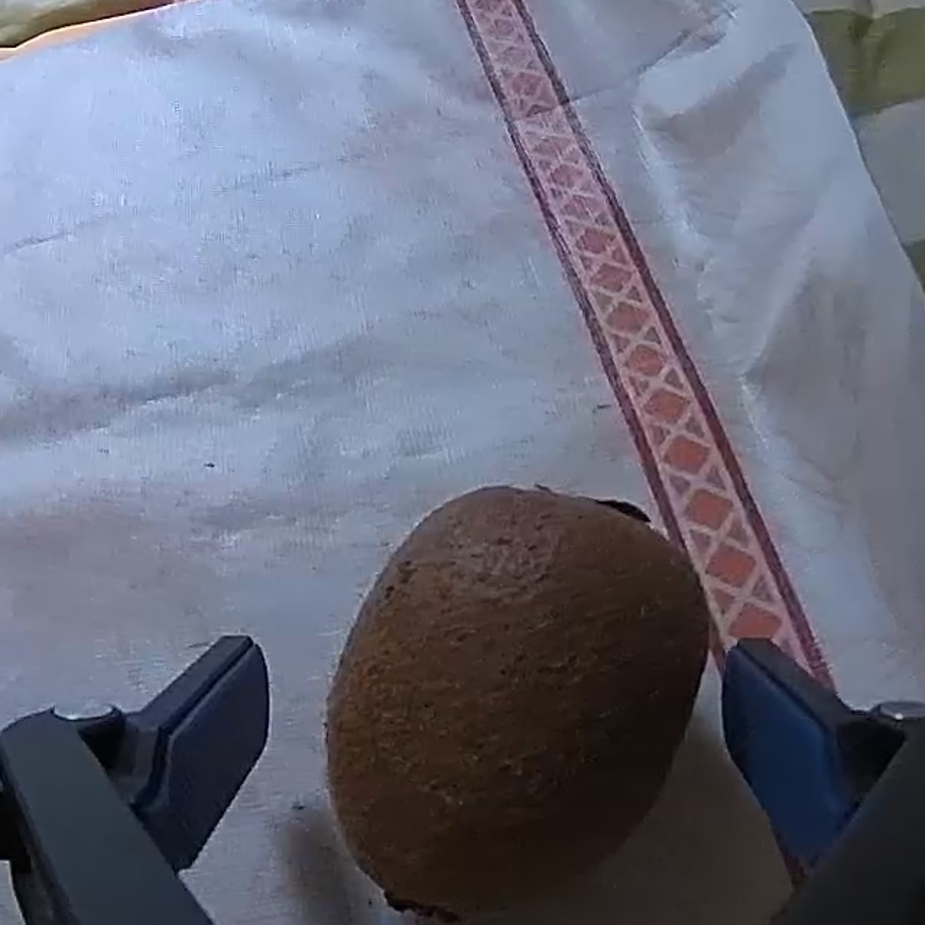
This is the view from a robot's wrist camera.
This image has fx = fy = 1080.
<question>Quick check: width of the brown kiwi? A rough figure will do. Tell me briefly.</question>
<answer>About 5 cm.</answer>
